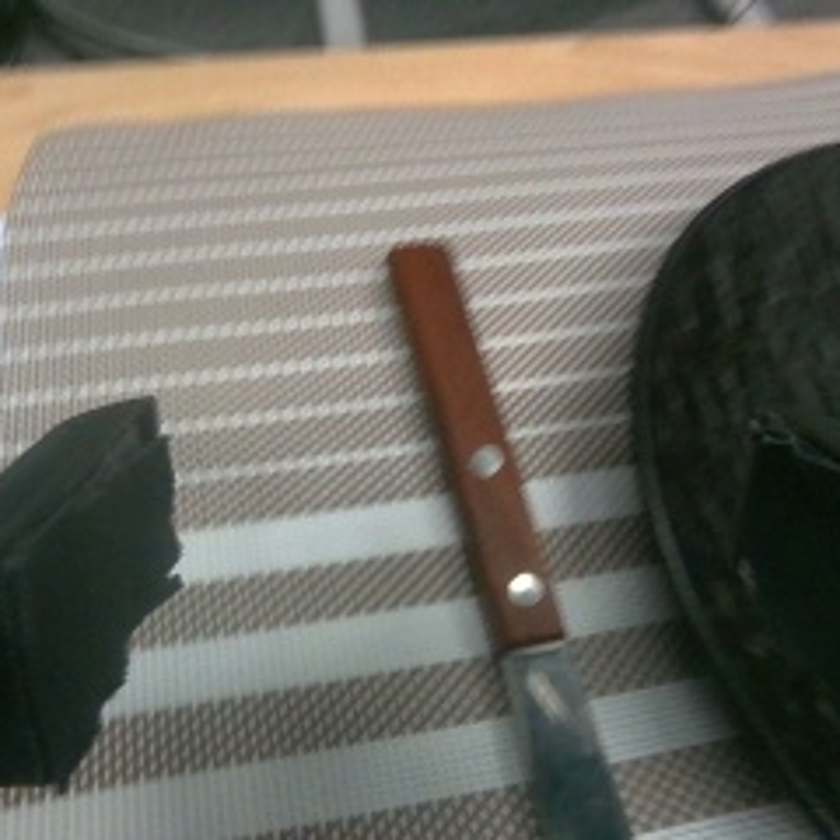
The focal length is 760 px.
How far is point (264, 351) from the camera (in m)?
0.178
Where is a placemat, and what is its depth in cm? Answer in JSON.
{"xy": [306, 715], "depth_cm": 13.4}
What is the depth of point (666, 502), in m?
0.134
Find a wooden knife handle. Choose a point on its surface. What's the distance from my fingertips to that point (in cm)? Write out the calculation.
Where the fingertips would meet: at (446, 471), depth ≈ 11.4 cm
Wooden knife handle: at (509, 558), depth ≈ 14.2 cm
Forward = object depth - fingertip depth = 14.2 - 11.4 = 2.8 cm
Right of the fingertips ≈ 1.4 cm
Down from the fingertips ≈ 1.8 cm
Straight-line distance = sqrt(forward^2 + right^2 + down^2) = sqrt(2.8^2 + 1.4^2 + 1.8^2) = 3.6 cm
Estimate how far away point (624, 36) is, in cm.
29.8
